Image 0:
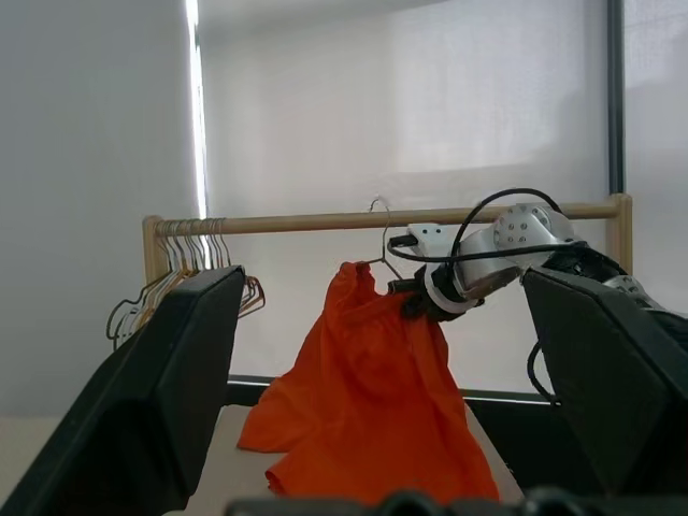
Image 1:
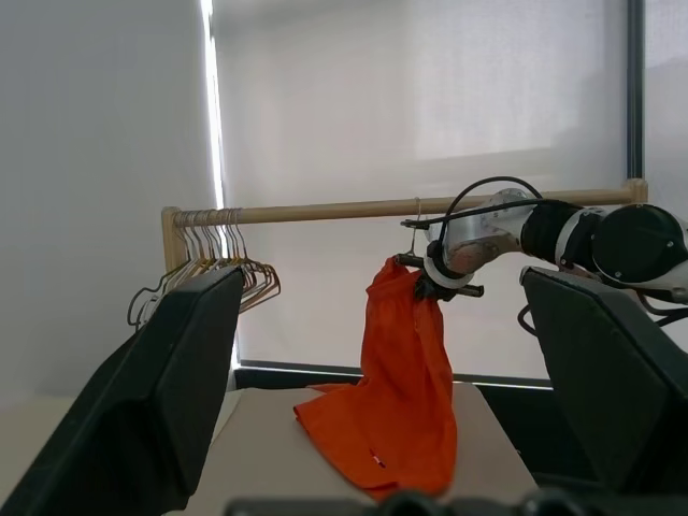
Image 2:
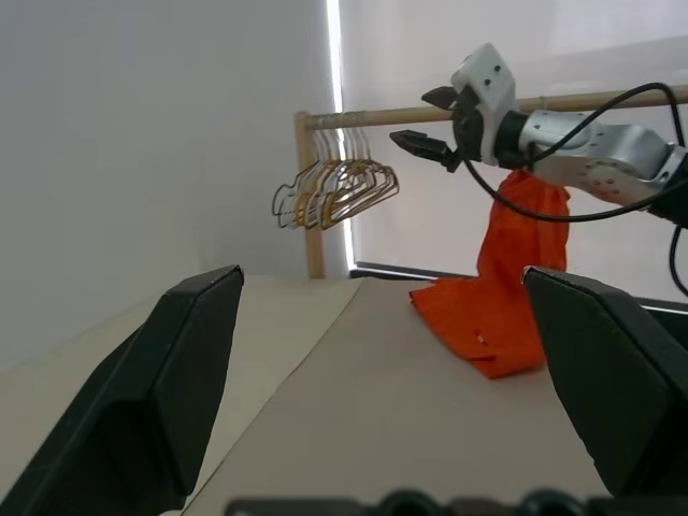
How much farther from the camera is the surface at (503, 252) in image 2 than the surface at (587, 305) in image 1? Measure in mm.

507

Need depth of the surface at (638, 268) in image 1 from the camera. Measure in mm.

320

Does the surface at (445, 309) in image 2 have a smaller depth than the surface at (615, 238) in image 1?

No

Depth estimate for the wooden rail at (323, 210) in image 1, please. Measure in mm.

736

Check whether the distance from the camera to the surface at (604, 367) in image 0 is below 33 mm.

No

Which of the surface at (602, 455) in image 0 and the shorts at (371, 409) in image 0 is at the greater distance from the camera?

shorts at (371, 409) in image 0

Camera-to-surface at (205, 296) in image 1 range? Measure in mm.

80

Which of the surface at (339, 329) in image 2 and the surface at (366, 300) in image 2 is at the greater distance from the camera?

surface at (366, 300) in image 2

